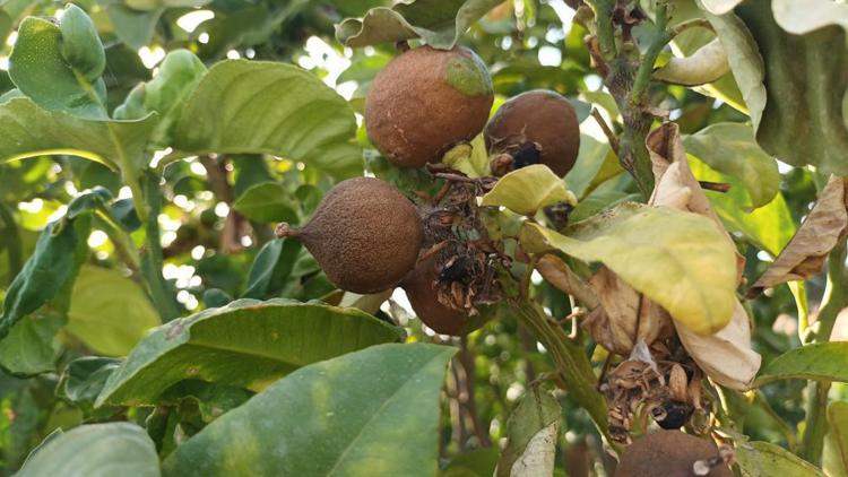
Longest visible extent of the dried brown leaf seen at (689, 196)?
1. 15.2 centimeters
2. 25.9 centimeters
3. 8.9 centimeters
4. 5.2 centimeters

3

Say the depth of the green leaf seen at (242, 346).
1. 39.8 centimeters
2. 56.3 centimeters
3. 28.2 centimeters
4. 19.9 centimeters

2

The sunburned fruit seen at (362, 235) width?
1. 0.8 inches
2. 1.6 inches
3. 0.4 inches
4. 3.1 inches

2

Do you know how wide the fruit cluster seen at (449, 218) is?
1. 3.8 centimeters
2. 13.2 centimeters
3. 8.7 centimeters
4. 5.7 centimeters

3

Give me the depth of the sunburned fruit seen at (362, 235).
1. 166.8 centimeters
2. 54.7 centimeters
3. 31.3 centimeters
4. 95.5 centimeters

2

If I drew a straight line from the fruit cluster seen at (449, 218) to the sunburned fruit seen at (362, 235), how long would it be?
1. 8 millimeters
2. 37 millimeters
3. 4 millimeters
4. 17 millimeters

2

